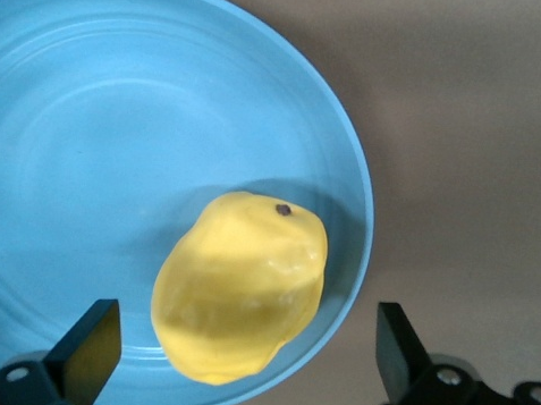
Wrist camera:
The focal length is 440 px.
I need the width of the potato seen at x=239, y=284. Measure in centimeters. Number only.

7.9

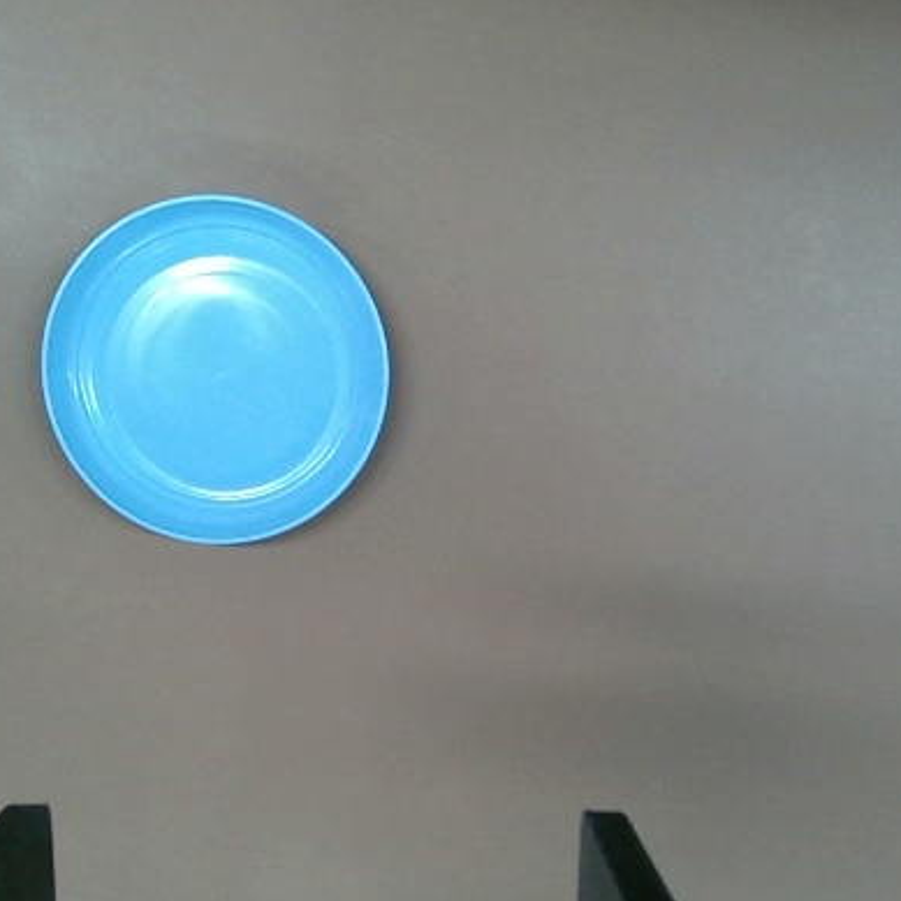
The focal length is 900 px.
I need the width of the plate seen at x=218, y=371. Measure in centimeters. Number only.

20.0

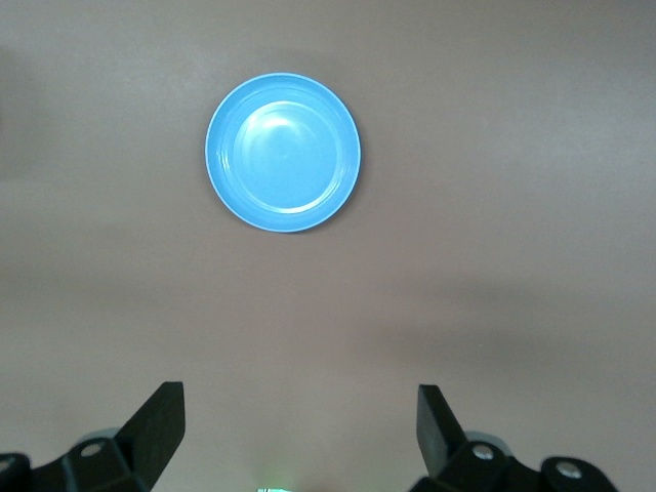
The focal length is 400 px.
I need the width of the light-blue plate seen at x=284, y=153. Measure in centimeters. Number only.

20.1

